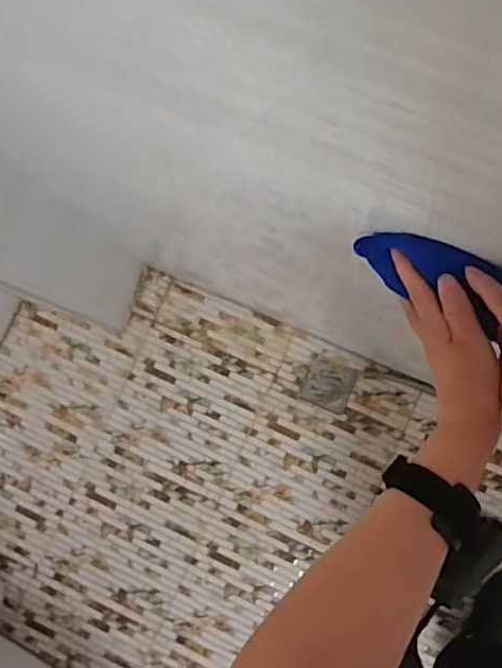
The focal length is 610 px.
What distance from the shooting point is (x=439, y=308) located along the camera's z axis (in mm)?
422

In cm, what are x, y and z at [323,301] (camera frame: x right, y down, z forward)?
(15.8, -6.7, 130.1)

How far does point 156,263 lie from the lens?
4.432ft

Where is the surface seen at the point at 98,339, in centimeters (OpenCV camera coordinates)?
(-33.3, 1.8, 140.6)

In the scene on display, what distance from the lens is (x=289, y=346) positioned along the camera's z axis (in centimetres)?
128.9

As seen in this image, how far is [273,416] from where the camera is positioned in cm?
127.2

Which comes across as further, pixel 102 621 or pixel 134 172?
pixel 102 621

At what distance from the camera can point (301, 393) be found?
1.268m

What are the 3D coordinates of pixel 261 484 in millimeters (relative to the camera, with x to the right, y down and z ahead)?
(25, 319, 1263)

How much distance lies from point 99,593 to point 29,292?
66.2 centimetres

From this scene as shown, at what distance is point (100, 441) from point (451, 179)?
3.813 ft

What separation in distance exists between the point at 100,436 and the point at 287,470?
1.374 ft

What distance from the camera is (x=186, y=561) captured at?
126.6 centimetres

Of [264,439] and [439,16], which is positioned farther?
[264,439]

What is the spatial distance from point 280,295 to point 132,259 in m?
0.310

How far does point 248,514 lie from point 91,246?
0.614 metres

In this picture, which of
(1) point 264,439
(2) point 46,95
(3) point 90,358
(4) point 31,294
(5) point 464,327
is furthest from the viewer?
(3) point 90,358

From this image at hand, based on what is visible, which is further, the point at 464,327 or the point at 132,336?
the point at 132,336

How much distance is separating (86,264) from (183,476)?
0.475 m

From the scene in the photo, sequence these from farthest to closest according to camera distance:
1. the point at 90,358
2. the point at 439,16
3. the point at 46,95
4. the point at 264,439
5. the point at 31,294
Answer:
1. the point at 90,358
2. the point at 264,439
3. the point at 31,294
4. the point at 46,95
5. the point at 439,16

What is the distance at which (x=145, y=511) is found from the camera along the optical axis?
1.316 metres

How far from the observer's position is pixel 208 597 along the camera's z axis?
124.7 cm

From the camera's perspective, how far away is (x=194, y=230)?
1.277 metres
